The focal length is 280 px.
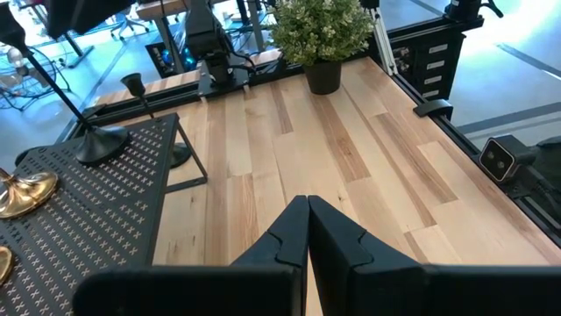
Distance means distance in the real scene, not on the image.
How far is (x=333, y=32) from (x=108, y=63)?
402.9 centimetres

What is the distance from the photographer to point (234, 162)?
528 mm

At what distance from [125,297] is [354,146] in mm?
486

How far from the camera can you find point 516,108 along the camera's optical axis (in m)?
1.847

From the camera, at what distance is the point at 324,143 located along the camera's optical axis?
1.698 ft

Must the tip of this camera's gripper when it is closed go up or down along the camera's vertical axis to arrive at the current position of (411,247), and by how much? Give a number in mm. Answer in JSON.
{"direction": "down", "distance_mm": 87}

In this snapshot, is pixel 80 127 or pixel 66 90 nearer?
pixel 80 127

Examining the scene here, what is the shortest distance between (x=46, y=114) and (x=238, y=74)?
10.669 ft

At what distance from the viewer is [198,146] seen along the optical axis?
59.3 cm

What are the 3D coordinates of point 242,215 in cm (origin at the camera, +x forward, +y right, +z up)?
(43.4, -6.1, -8.4)

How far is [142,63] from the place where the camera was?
3348mm

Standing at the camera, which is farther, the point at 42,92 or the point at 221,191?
the point at 42,92

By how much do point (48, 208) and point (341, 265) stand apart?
370mm

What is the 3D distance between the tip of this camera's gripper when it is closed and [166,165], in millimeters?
267

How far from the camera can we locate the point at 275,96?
2.224 feet

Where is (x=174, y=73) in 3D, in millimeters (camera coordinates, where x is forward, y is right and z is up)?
(2506, -952, 771)

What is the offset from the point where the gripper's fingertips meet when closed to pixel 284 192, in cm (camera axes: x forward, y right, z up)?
(34.0, -0.7, -3.2)

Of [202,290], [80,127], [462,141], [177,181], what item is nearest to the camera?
[202,290]

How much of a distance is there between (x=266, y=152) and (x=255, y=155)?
2.1 centimetres

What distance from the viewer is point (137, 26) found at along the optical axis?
4.284m

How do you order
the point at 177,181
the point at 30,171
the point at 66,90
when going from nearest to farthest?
the point at 30,171 → the point at 177,181 → the point at 66,90

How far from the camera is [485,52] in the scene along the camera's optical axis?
2448 millimetres

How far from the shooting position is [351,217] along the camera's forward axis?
0.392m

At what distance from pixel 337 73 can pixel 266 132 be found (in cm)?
20.5

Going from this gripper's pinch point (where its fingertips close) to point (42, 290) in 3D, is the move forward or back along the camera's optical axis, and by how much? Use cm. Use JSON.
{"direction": "forward", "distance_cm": 12.4}

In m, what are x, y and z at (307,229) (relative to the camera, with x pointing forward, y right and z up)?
(0.078, 0.007, -0.019)

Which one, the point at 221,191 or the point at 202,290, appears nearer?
the point at 202,290
